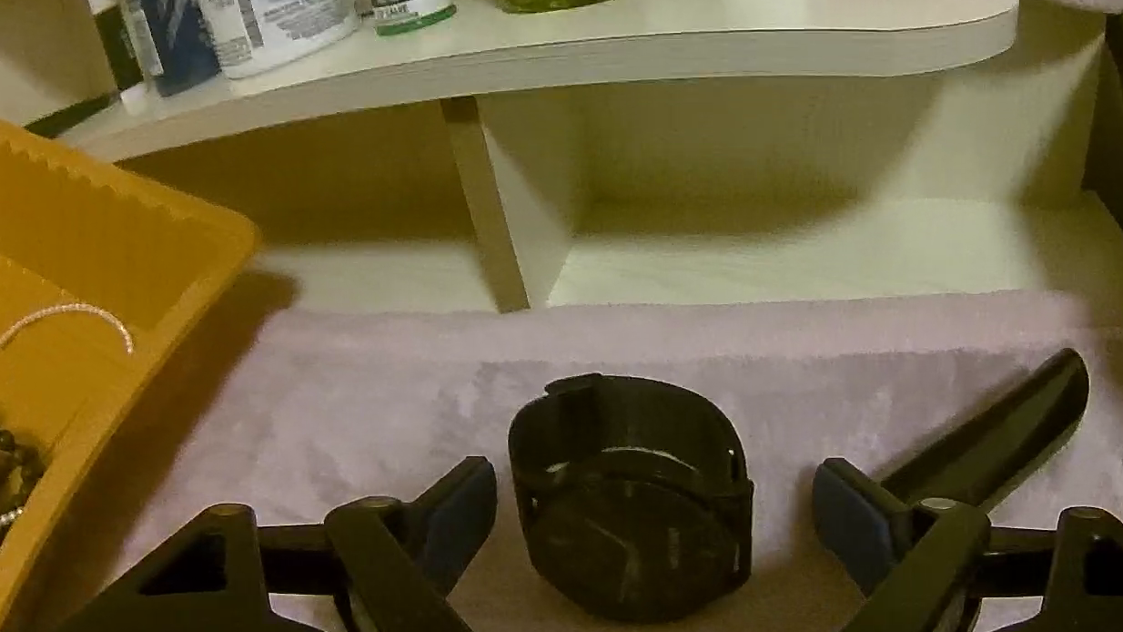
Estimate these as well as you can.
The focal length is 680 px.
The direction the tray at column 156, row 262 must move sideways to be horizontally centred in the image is right.
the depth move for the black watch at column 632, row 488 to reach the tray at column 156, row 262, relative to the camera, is farther
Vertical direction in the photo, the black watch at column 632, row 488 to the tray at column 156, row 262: up.
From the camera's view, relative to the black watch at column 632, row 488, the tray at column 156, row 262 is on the left.
